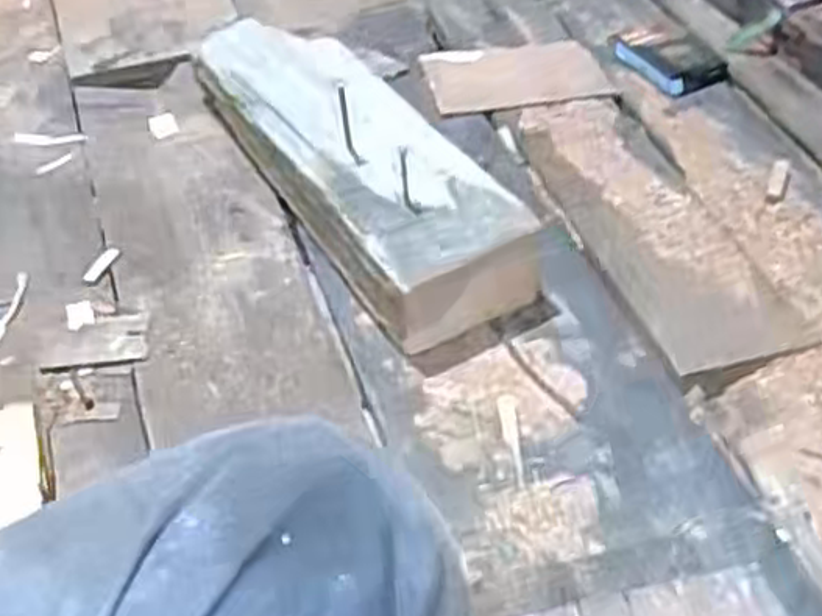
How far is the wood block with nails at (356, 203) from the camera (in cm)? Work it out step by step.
Opposite edges: (246, 19), (494, 322)
Physical size ≈ 30.4 cm
Size in pixels = √((494 − 246)² + (322 − 19)²) = 392 px
Focal length ≈ 1070 px
Depth = focal length × physical size ÷ size in pixels = 1070 × 30.4 ÷ 392 = 83.0 cm
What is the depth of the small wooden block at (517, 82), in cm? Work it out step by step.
Opposite edges: (428, 86), (604, 70)
Physical size ≈ 15.5 cm
Size in pixels = √((604 − 428)² + (86 − 70)²) = 177 px
Depth = focal length × physical size ÷ size in pixels = 1070 × 15.5 ÷ 177 = 93.7 cm
